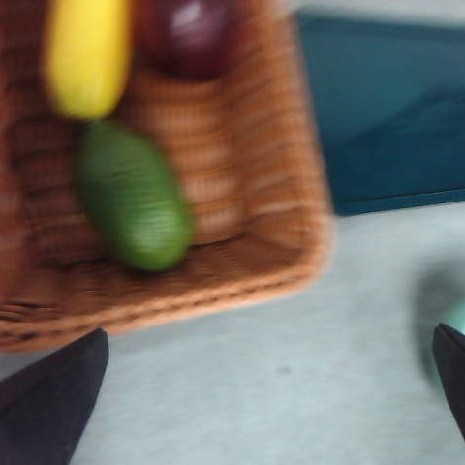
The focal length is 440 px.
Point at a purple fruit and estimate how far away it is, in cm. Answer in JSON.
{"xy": [194, 34], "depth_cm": 24.3}
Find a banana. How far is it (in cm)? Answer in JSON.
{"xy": [86, 54], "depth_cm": 24.1}
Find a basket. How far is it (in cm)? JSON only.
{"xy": [275, 248], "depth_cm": 28.0}
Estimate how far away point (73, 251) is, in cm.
27.1
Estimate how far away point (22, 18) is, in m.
0.26
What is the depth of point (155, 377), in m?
0.28
